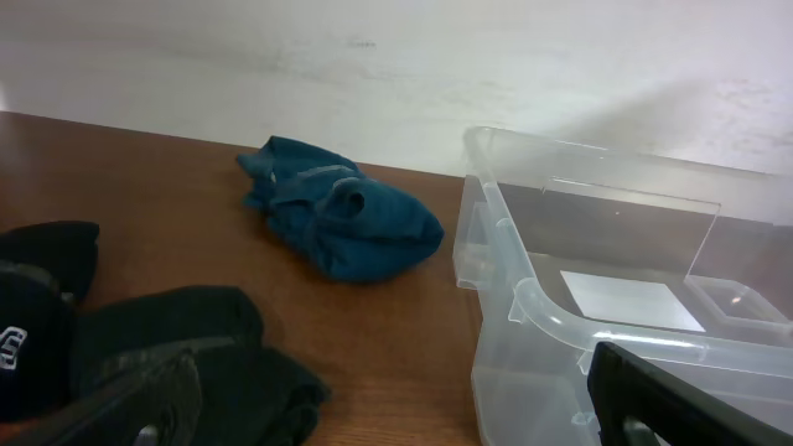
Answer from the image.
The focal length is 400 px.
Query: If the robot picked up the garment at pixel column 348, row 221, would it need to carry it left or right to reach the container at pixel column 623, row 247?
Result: Right
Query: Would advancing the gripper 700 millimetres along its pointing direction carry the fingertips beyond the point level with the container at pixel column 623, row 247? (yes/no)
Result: Yes
